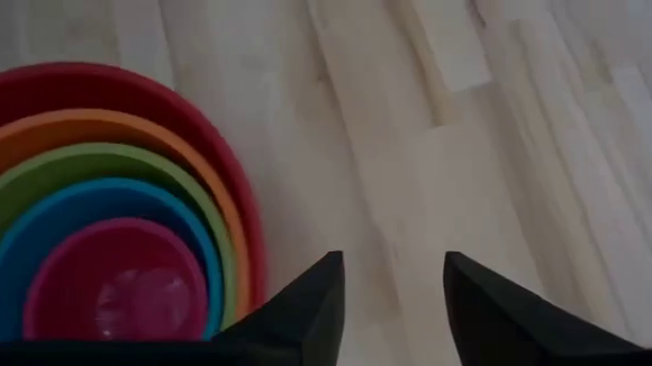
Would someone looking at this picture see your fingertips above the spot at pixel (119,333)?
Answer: Yes
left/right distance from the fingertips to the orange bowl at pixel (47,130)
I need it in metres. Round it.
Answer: Left by 0.20 metres
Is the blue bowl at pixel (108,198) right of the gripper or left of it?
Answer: Left
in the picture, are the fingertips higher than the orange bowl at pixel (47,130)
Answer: No
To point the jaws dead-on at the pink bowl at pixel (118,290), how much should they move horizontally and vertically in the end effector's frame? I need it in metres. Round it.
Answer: Left by 0.18 metres, down by 0.09 metres
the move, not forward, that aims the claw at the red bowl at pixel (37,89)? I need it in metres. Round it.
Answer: Left by 0.21 metres, up by 0.04 metres
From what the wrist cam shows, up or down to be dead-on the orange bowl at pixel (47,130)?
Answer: Up
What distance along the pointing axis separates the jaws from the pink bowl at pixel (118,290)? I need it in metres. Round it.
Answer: ~0.13 metres
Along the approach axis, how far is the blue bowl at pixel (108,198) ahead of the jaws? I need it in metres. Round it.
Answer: ~0.13 metres
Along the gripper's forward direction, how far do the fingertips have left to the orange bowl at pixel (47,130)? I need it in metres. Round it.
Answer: ~0.13 metres
